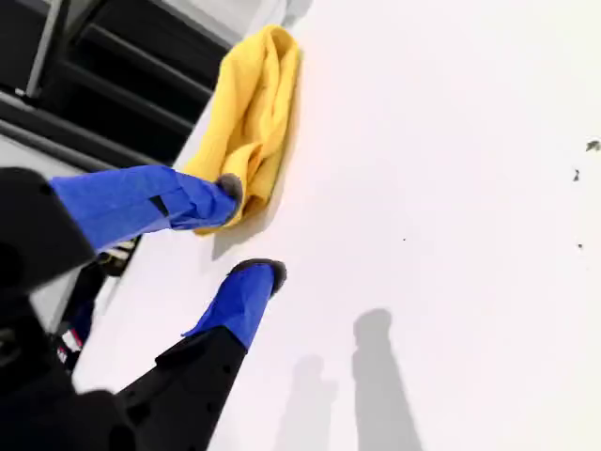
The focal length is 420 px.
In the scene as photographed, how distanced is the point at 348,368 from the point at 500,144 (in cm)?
9.6

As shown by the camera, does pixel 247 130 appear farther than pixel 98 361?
No

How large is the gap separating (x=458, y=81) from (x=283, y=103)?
15.9 cm

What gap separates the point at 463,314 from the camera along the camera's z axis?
5.09 inches

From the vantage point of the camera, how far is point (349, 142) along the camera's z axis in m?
0.229

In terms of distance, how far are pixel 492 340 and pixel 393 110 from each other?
124 millimetres

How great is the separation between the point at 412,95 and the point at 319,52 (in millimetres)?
158

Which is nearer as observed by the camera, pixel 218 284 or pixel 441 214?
pixel 441 214

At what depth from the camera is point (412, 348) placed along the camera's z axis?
0.139 metres

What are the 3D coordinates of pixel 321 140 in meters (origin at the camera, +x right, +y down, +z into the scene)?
(0.010, -0.052, 0.260)

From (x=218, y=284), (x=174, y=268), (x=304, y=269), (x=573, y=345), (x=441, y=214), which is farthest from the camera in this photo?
(x=174, y=268)

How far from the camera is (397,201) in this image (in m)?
0.175

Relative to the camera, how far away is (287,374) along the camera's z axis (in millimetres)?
190

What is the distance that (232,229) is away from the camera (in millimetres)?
337

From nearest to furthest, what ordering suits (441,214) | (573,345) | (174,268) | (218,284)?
1. (573,345)
2. (441,214)
3. (218,284)
4. (174,268)

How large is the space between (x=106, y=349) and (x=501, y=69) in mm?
578

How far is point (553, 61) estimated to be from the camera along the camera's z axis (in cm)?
13.8

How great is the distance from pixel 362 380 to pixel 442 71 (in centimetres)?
13.2

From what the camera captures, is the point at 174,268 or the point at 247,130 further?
the point at 174,268

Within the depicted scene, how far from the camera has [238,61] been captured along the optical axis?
32.5 cm

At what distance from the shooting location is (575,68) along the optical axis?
0.427ft

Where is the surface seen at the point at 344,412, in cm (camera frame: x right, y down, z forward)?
(1.4, 6.7, 15.3)

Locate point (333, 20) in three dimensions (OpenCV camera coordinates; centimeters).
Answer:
(2.3, -16.2, 33.7)
